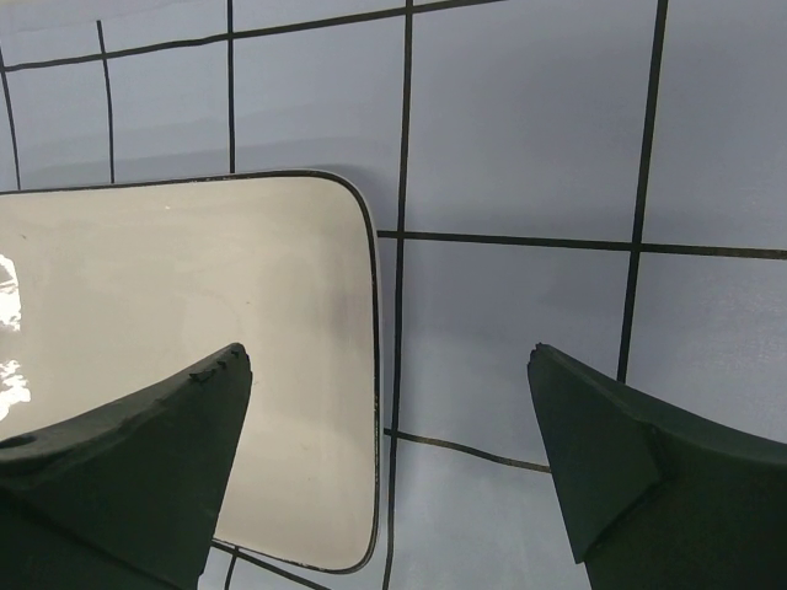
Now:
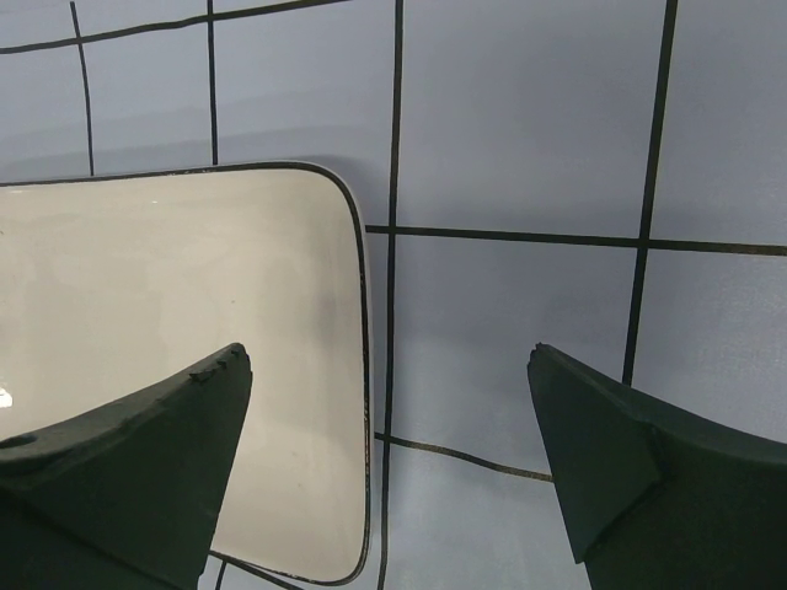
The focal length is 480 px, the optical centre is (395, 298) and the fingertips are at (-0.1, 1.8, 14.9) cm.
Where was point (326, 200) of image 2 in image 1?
[340, 207]
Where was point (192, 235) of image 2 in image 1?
[210, 239]
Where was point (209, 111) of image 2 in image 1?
[227, 122]
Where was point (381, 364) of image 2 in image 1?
[390, 361]
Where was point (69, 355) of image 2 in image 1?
[86, 353]
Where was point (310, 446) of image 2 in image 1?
[321, 440]
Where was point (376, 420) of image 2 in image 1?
[384, 414]
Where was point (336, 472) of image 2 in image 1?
[346, 464]
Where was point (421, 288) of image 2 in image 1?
[428, 289]
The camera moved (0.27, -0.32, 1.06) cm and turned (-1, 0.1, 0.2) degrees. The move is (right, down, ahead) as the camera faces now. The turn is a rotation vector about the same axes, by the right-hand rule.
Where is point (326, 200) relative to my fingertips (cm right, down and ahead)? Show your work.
Same point in image 1: (340, 207)
Lens distortion: small, but there's too little parallax to triangulate reliably
Depth ≈ 17.4 cm
Right of the camera = (x − centre x) × depth ÷ focal length = (326 − 395) × 17.4 ÷ 480 = -2.5 cm
Down from the camera = (y − centre y) × depth ÷ focal length = (200 − 298) × 17.4 ÷ 480 = -3.6 cm
From the fingertips = (right, down, depth) − fingertips = (-2.5, -3.6, 17.4) − (-0.1, 1.8, 14.9) = (-2.4, -5.4, 2.5) cm
Between the fingers? no
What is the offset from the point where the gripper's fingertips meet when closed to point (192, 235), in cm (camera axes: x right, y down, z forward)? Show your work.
Same point in image 1: (210, 239)
Lens distortion: small
With the camera's turn undone = (210, 239) rotated by (1, -0.1, -0.2) degrees = (208, 231)
Shift in x = 208 − 192 = 16 px
Pixels from centre = 208 − 395 = -187 px
Depth = (focal length × move right − pixels from centre × move ahead) ÷ shift = (480 × 0.27 − (-187) × 1.06) ÷ 16 = (129.6 − (-198.22)) ÷ 16 = 327.82 ÷ 16 = 20.5 cm
Right of the camera = (x − centre x) × depth ÷ focal length = (192 − 395) × 20.5 ÷ 480 = -8.7 cm
Down from the camera = (y − centre y) × depth ÷ focal length = (235 − 298) × 20.5 ÷ 480 = -2.7 cm
From the fingertips = (right, down, depth) − fingertips = (-8.7, -2.7, 20.5) − (-0.1, 1.8, 14.9) = (-8.6, -4.5, 5.6) cm
Between the fingers? no
